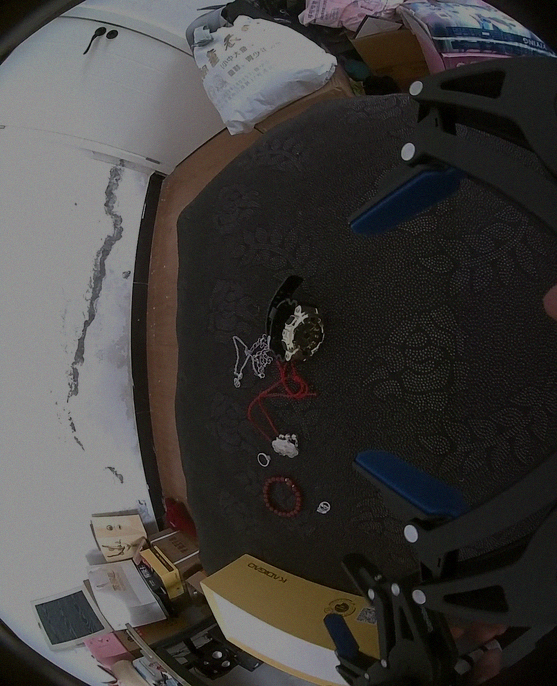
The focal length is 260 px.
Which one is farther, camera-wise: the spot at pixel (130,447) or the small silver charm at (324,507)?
Probably the spot at pixel (130,447).
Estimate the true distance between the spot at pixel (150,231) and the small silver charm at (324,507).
I get 174.7 cm.
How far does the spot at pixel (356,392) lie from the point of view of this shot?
It's about 25.1 cm away.
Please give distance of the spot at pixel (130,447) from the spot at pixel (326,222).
I get 163.8 cm.
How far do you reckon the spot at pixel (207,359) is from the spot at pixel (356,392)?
Best guess: 23.5 cm.
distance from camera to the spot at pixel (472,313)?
Depth: 18.3 cm.
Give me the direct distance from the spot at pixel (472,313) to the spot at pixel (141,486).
Around 184.7 cm, point to point.
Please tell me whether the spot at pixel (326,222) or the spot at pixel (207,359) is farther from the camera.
It would be the spot at pixel (207,359).
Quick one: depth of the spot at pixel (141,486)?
That's 133.7 cm.
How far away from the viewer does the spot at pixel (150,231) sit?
Its depth is about 145.4 cm.
